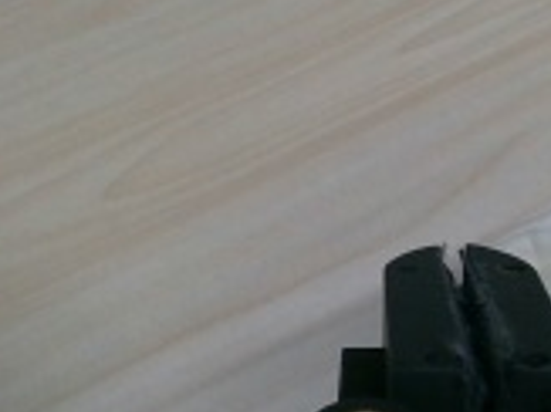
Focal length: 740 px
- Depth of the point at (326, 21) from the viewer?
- It's roughly 24.4 cm from the lens.
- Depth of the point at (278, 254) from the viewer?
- It's roughly 19.7 cm from the lens.
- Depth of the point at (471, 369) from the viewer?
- It's roughly 7.8 cm from the lens.
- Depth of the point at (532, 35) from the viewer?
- It's roughly 23.2 cm from the lens.
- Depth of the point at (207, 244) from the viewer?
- It's roughly 20.1 cm from the lens.
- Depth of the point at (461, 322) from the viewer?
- It's roughly 8.7 cm from the lens.
